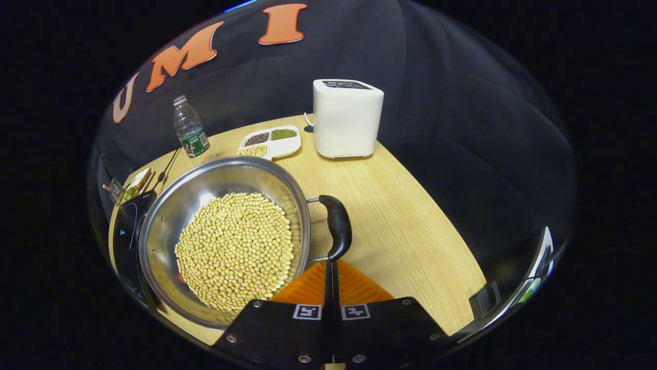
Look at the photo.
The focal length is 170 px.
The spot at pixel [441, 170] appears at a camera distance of five hundred fifty-eight millimetres.
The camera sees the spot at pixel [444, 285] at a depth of one hundred forty-two millimetres.
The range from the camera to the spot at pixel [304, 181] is two hundred eighty-two millimetres.
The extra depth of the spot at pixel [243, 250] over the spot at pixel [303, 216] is thirty-one millimetres.
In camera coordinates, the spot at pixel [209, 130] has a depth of four hundred seventy-five millimetres.
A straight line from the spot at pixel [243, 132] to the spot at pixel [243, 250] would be four hundred thirteen millimetres long.
